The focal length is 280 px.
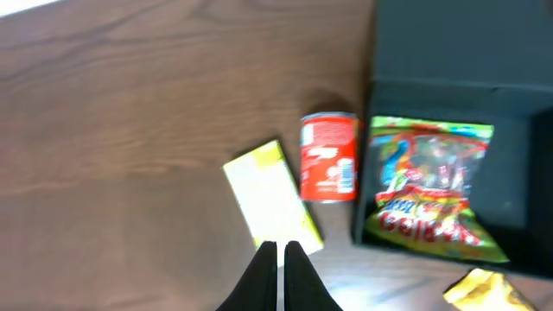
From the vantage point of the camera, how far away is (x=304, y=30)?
0.412 m

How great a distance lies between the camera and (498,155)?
0.338 meters

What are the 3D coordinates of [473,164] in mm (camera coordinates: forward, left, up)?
(319, -224, -10)

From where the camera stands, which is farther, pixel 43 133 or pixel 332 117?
pixel 43 133

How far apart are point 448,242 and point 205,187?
1.032 ft

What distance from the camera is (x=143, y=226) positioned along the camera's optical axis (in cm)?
42.3

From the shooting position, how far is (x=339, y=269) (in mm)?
359

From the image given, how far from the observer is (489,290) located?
0.310 m

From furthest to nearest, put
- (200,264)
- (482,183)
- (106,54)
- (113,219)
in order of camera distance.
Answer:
(106,54)
(113,219)
(200,264)
(482,183)

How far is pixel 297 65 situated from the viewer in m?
0.407

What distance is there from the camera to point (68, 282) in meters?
0.436

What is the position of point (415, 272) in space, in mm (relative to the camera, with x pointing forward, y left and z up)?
(341, -168, -143)

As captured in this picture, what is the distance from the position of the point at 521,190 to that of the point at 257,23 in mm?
414

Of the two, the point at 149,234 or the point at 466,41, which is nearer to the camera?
the point at 466,41

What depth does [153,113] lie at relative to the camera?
447 millimetres

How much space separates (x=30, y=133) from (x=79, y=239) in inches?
8.72

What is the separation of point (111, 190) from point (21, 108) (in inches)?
10.23
